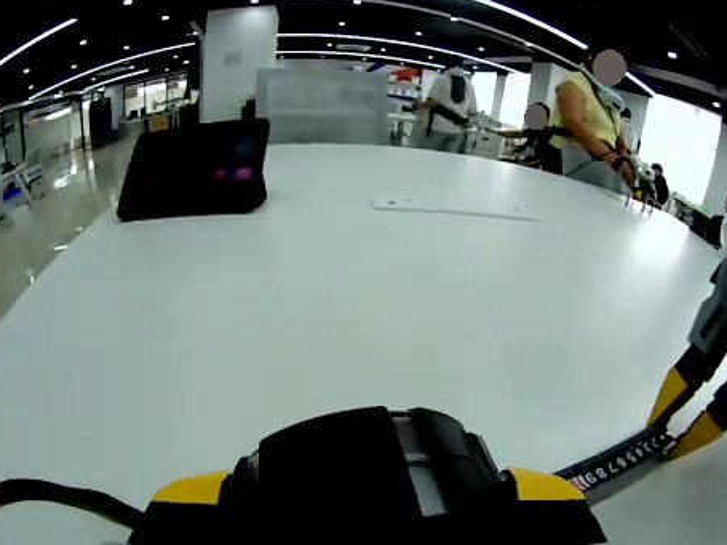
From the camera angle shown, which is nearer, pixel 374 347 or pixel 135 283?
pixel 374 347

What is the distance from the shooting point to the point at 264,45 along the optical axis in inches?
169.10

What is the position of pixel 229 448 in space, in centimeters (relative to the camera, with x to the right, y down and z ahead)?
(-7.4, 9.1, 15.4)

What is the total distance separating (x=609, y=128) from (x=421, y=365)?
5.438 feet

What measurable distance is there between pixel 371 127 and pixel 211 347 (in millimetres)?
1092

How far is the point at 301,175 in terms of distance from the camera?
2.176ft

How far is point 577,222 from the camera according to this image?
60.8cm

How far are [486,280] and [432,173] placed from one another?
504 millimetres

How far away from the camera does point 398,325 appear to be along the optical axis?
257mm

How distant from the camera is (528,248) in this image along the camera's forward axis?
42.8 cm

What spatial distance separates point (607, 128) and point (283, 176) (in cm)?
148.2

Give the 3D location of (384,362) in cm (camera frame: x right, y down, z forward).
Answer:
(1.4, 6.0, 22.2)

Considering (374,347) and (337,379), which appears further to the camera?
(374,347)

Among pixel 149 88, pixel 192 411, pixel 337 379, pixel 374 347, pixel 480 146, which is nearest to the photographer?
pixel 192 411

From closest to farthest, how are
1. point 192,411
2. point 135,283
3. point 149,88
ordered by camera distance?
point 192,411 → point 135,283 → point 149,88

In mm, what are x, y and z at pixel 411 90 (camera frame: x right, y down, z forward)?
(811, -3324, 5448)

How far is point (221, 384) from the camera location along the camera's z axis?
0.192 m

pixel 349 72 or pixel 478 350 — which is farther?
pixel 349 72

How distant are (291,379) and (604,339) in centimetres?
28.3

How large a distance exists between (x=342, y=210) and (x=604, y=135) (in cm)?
146.5

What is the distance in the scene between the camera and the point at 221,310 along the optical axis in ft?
0.847

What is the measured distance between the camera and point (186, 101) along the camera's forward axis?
15.272 ft

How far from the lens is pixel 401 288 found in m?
0.305
